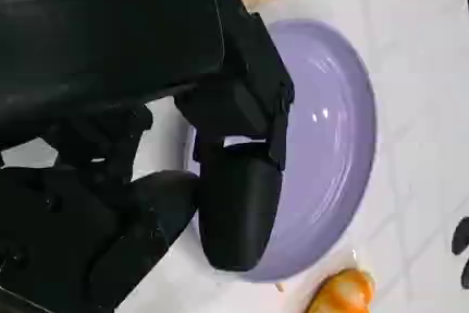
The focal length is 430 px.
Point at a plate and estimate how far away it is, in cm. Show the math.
Pixel: (332, 125)
Edges: (300, 270), (329, 26)
Size in the image = sqrt((329 - 300)^2 + (270 - 26)^2) = 246 px
True size ≈ 19.4 cm
Depth = focal length * true size / size in the image = 430 * 19.4 / 246 = 33.9 cm
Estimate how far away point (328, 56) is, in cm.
33.6
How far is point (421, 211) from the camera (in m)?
0.511
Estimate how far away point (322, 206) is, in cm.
37.9
